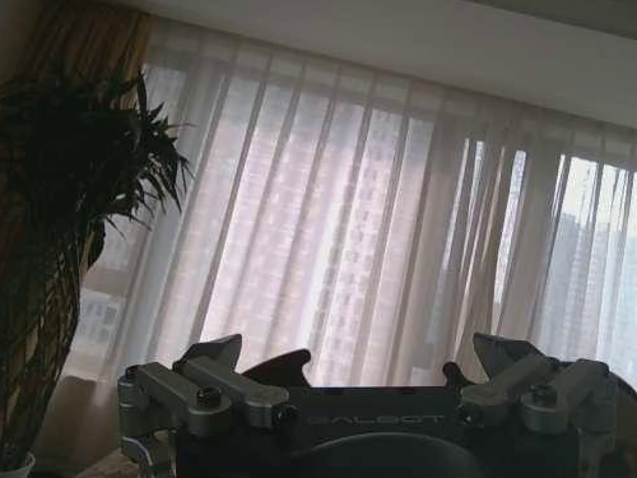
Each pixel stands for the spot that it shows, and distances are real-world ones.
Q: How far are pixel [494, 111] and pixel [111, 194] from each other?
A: It comes to 1.93m.
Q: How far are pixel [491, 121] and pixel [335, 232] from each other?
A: It comes to 1.02m.
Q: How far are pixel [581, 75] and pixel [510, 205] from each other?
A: It comes to 0.73m.
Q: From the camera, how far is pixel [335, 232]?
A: It's 2.51m away.
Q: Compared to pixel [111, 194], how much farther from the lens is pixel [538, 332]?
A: That's about 0.67m.
